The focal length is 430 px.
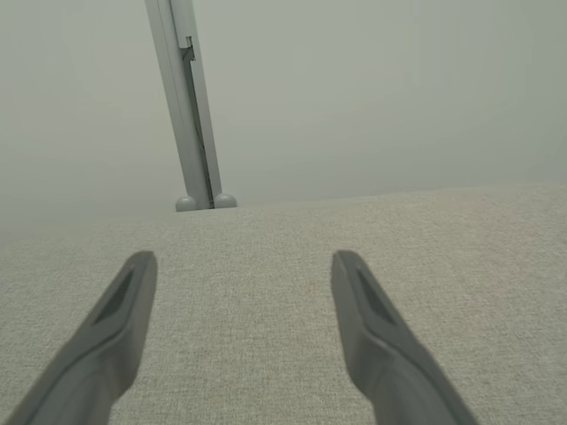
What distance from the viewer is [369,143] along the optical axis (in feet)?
2.41

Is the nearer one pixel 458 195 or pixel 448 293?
pixel 448 293

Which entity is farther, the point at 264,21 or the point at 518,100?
the point at 518,100

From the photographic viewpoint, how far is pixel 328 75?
2.237 ft

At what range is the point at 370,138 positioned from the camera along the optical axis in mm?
730

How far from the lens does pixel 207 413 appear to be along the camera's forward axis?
212 millimetres

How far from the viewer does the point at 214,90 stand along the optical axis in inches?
27.07

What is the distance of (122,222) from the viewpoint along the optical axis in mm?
427

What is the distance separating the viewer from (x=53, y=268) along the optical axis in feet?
1.12

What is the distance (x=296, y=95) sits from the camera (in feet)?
2.28

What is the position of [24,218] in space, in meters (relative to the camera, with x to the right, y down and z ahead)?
(-0.492, 0.010, 0.774)

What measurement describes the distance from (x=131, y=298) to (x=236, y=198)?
2.273 ft

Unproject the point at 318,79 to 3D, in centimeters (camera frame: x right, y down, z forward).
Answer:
(5.2, -20.5, 68.4)

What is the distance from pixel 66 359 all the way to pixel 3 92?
2.531 feet

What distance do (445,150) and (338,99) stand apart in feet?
0.65

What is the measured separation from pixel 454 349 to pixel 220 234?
0.694 feet

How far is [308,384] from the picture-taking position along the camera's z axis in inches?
8.93

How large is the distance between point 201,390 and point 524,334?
0.598 feet

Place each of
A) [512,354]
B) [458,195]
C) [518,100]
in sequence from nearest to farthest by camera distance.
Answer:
[512,354], [458,195], [518,100]

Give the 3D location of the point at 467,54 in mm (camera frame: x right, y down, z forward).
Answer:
(267, -233, 672)

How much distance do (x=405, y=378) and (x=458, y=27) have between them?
68.8cm

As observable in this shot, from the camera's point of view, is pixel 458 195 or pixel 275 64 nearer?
pixel 458 195

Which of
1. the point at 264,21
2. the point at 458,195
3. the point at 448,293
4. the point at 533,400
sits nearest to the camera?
the point at 533,400
